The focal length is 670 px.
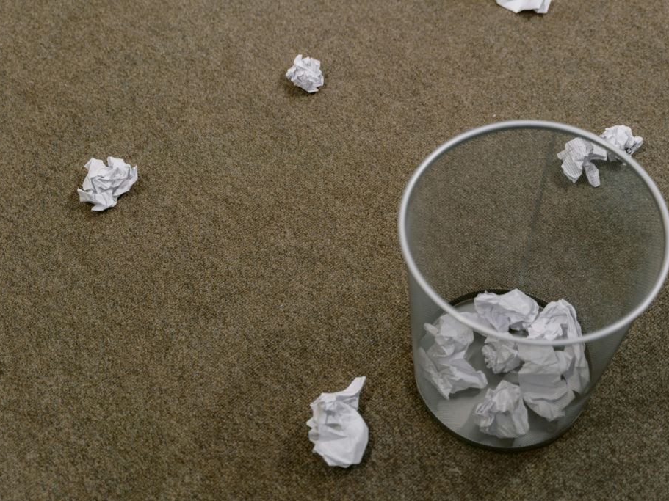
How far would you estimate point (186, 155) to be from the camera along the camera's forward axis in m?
1.24

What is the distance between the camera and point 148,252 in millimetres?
1134

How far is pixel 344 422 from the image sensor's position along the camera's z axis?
0.92m

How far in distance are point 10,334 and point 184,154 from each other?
43 centimetres

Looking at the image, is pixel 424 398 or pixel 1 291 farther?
pixel 1 291

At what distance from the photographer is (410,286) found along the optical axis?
2.65ft

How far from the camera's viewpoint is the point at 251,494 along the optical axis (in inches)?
36.0

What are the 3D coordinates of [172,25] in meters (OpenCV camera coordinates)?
(-0.35, -0.48, 1.43)

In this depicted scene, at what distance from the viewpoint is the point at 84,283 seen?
1.11 metres

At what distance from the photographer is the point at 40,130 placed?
1299 mm

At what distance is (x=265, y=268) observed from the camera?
110 centimetres

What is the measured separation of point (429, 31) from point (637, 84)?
42 centimetres

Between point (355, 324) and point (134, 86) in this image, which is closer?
point (355, 324)

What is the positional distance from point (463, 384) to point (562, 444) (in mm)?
163

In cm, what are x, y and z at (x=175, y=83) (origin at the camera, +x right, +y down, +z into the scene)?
(-32, -33, 133)

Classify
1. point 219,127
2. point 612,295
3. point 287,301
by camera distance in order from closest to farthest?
point 612,295 → point 287,301 → point 219,127

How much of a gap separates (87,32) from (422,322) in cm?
103

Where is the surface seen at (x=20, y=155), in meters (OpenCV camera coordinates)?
(-0.60, -0.18, 1.27)

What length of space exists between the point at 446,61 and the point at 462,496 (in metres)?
0.82

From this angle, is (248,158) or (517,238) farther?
(248,158)

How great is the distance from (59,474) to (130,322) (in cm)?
24

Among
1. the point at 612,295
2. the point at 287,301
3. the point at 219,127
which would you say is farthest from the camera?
the point at 219,127

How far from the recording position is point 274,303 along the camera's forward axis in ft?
3.50
